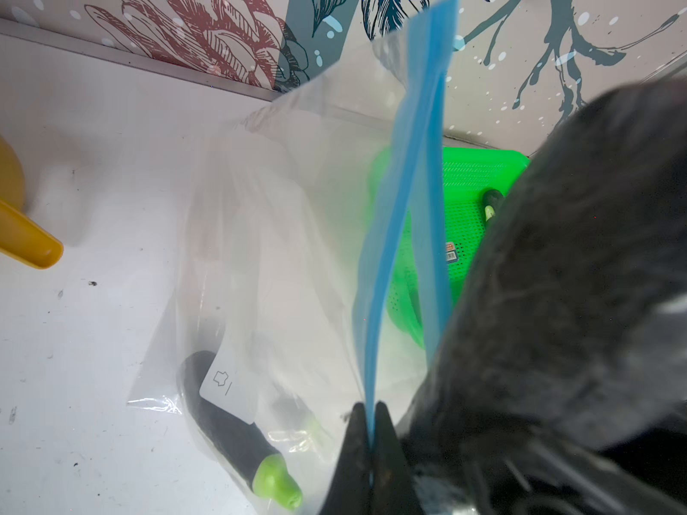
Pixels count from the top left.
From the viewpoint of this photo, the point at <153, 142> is 37 centimeters away.
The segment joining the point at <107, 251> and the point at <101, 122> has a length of 15 centimeters.
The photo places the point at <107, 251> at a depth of 32 centimeters.
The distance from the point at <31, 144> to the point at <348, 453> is 43 centimeters.
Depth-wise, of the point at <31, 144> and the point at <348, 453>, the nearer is the point at <348, 453>.
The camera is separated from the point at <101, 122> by 35 centimeters.
